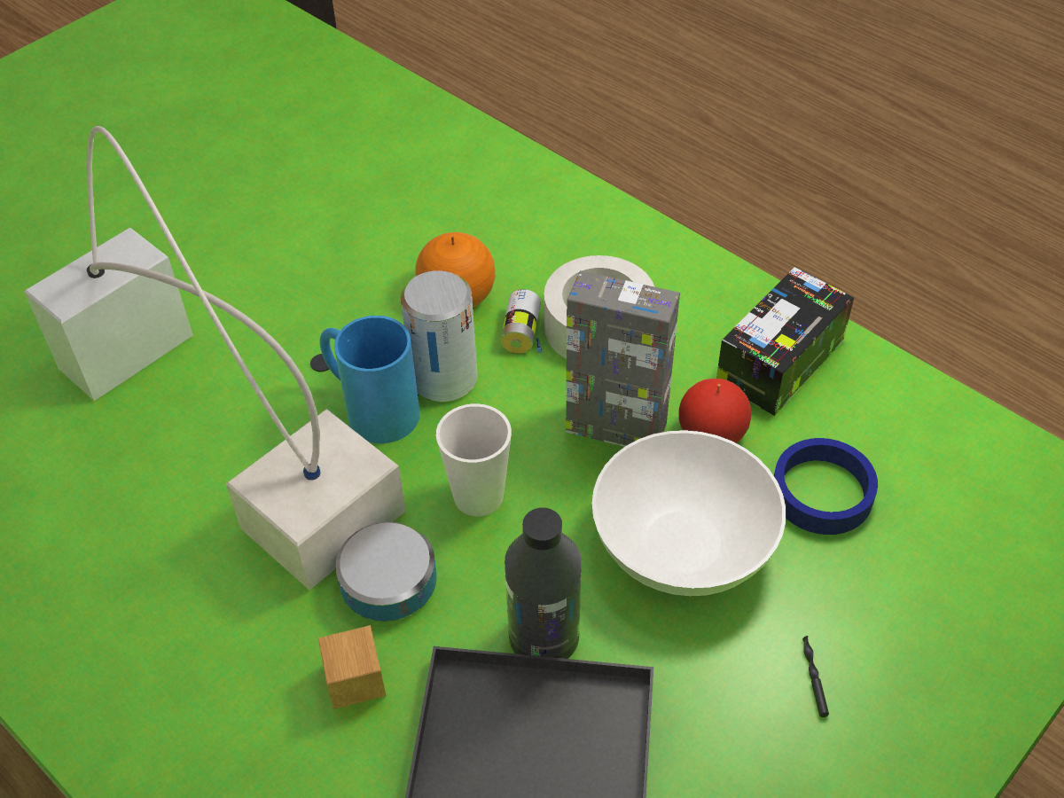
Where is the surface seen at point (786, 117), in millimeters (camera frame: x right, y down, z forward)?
(522, -576, 2609)

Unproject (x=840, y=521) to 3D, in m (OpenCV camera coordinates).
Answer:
(0.273, 0.109, 1.129)

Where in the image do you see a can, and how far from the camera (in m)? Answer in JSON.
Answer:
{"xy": [441, 334], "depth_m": 1.175}

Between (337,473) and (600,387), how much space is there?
0.817ft

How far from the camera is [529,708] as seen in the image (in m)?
1.036

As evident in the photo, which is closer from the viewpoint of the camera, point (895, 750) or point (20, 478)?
point (895, 750)

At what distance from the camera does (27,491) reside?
1.189m

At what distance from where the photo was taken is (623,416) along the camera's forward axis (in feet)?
3.867

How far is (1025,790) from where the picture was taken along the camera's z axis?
1.676 meters

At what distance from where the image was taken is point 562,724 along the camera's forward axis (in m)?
1.026

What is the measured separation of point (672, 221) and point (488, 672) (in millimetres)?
591

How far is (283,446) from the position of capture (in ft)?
3.700

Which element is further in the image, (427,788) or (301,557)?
(301,557)

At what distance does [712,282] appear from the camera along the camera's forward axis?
1355 mm

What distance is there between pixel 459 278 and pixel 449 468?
0.191 m

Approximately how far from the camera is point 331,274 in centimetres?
137.2

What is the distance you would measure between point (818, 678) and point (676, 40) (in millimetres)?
2022

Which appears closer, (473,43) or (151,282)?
(151,282)
